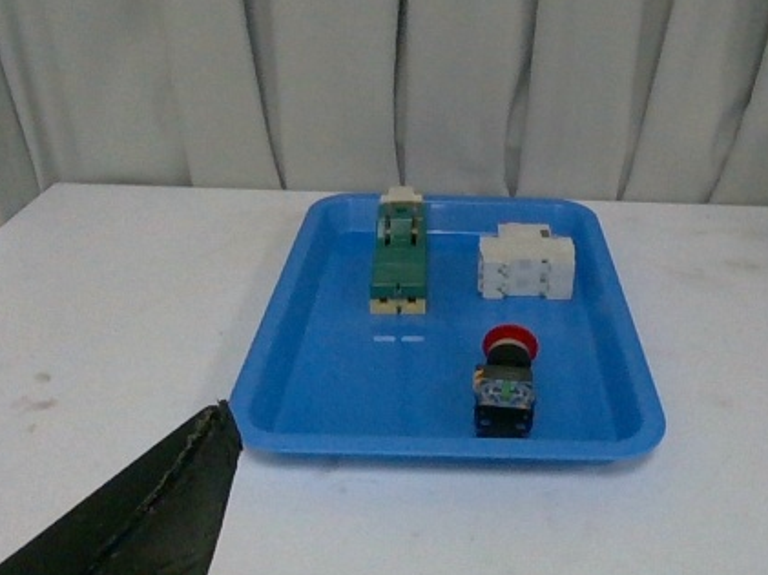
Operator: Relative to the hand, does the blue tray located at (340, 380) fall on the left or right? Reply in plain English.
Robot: To reach the blue tray located at (340, 380), the hand has to go left.
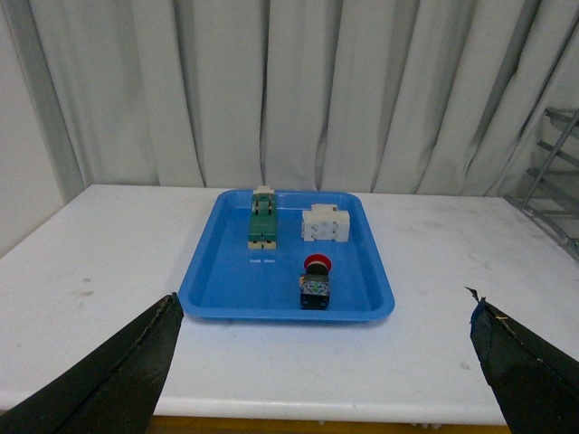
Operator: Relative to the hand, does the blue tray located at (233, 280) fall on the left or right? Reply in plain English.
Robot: To reach the blue tray located at (233, 280), the hand has to go left.
